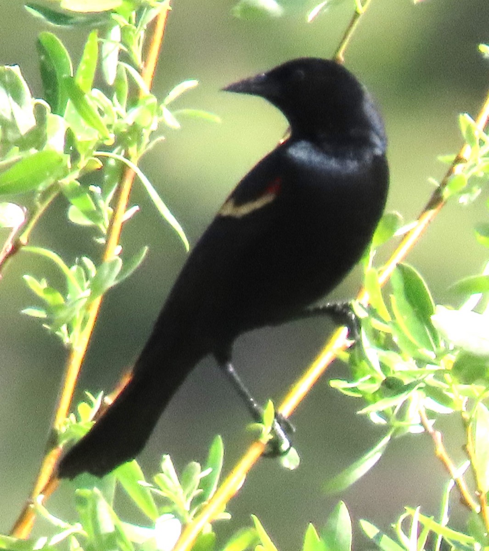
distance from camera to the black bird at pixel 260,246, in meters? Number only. 0.79
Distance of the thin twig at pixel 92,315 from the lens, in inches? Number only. 22
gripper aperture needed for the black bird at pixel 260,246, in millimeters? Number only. 64
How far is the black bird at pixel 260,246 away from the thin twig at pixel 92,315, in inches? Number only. 9
